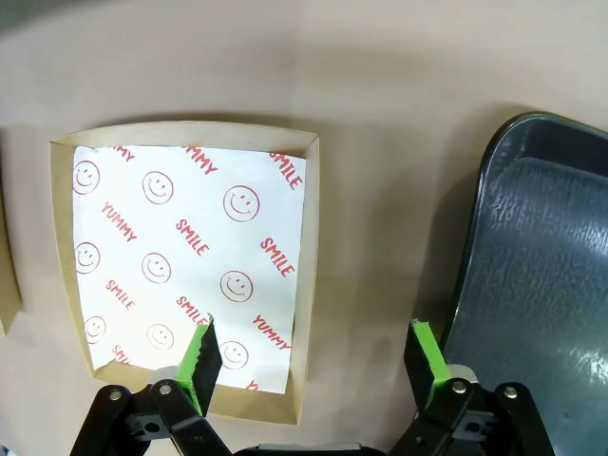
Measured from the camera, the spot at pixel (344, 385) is 0.187 metres away.
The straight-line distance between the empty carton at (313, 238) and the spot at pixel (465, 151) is 0.082 metres.
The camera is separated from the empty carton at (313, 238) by 0.160 metres.
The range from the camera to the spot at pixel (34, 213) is 0.177 metres.
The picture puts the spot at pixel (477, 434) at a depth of 0.082 metres.
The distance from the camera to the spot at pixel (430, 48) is 0.131 metres.
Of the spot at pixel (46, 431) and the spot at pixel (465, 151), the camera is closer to the spot at pixel (465, 151).
